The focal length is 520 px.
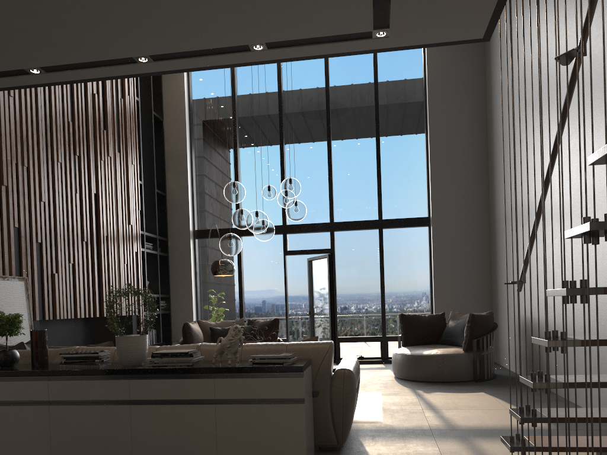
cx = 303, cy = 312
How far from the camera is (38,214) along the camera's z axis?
5.58 m

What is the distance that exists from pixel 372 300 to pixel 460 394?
3644mm

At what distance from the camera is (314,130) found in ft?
30.6

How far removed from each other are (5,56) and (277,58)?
1648mm

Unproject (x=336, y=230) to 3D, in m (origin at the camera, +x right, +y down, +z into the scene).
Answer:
(0.58, -1.45, 9.21)

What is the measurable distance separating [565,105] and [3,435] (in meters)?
3.84

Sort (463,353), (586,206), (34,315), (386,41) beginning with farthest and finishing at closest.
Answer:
(463,353), (34,315), (386,41), (586,206)

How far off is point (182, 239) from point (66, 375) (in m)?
6.29

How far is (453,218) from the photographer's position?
8763 mm

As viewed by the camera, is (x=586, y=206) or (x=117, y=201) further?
(x=117, y=201)

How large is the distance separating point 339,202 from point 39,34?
6.75m

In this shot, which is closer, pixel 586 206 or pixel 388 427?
pixel 586 206

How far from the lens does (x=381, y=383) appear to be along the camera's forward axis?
22.6ft

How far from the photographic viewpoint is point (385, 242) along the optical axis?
9.20 m

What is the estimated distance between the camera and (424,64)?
894cm

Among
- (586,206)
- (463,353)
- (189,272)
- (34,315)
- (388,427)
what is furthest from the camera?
(189,272)

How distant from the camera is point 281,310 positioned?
9492mm

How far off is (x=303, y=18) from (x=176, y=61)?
92cm

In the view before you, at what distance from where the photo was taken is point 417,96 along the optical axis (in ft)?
29.8

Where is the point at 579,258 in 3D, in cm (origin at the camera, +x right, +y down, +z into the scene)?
(262, -51, 492)

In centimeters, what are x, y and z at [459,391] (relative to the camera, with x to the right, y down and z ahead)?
(182, 93, 606)

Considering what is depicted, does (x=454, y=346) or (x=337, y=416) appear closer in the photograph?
(x=337, y=416)

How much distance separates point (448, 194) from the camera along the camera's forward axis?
28.8 feet
